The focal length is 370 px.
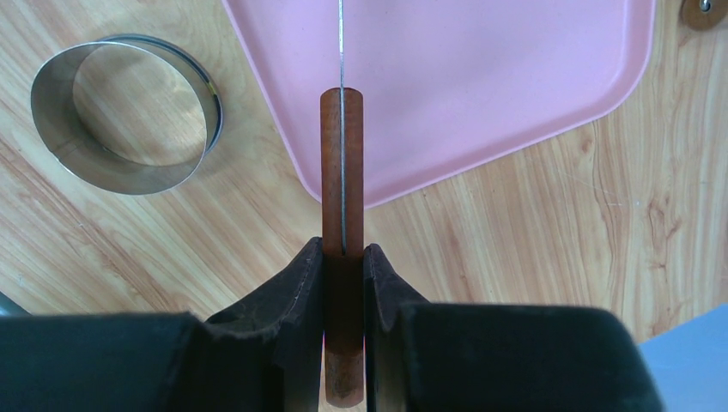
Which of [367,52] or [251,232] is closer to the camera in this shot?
[367,52]

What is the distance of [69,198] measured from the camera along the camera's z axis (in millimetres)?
197

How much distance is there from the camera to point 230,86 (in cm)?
19.0

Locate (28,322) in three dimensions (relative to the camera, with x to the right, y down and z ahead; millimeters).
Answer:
(-31, 11, 34)

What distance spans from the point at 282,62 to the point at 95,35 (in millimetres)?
85

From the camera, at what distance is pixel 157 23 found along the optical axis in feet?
0.562

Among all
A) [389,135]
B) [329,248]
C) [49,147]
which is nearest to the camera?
[329,248]

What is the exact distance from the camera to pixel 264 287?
9.2 centimetres

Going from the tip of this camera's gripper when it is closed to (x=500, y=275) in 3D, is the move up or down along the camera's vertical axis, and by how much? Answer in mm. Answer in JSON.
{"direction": "down", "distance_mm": 39}

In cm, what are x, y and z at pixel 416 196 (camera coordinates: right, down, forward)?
(3.7, -0.5, 24.4)

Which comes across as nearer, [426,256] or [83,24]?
[83,24]

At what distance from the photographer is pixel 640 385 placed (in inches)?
1.20

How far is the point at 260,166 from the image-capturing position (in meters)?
0.212

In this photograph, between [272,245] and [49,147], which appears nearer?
[49,147]

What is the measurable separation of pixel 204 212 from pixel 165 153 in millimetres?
40

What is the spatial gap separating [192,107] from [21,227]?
117 millimetres

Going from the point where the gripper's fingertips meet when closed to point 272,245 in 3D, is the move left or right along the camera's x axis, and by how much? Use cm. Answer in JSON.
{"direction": "left", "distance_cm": 5.1}

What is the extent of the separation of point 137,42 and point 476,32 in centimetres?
17.1

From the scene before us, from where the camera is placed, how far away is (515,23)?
20.5 centimetres

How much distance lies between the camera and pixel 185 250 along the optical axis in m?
0.225

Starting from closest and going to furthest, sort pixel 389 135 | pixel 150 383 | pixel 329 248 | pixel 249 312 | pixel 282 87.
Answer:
pixel 150 383 → pixel 249 312 → pixel 329 248 → pixel 282 87 → pixel 389 135

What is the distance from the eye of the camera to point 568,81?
0.749 feet

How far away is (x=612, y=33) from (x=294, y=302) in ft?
0.817

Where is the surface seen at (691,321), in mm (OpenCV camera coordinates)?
(359, 127, 396)

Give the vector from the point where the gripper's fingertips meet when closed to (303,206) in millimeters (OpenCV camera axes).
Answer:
(-29, -16, 80)

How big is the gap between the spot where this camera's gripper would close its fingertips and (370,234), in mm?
101

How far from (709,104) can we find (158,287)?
0.400 meters
